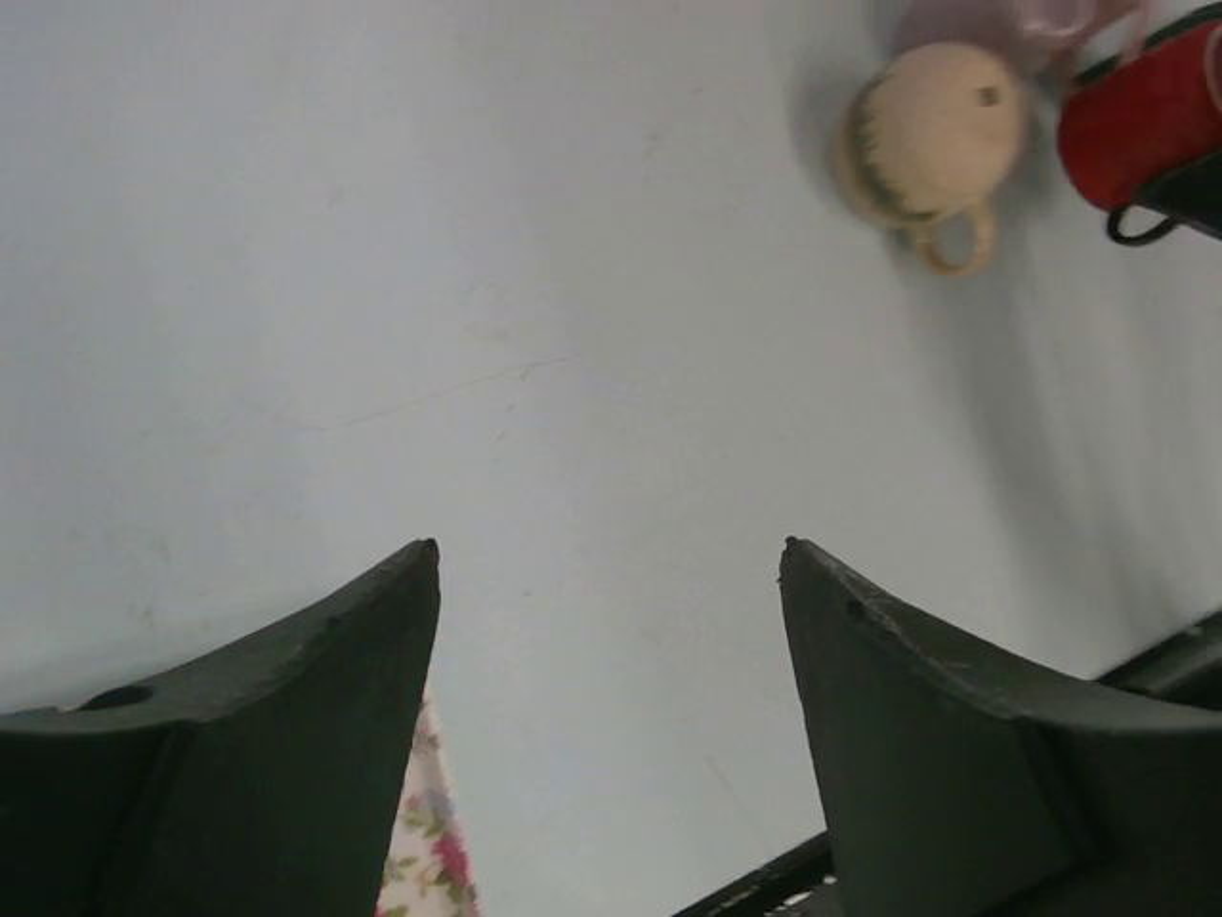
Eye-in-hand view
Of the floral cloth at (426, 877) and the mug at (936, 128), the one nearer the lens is the floral cloth.
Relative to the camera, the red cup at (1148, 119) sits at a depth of 17in.
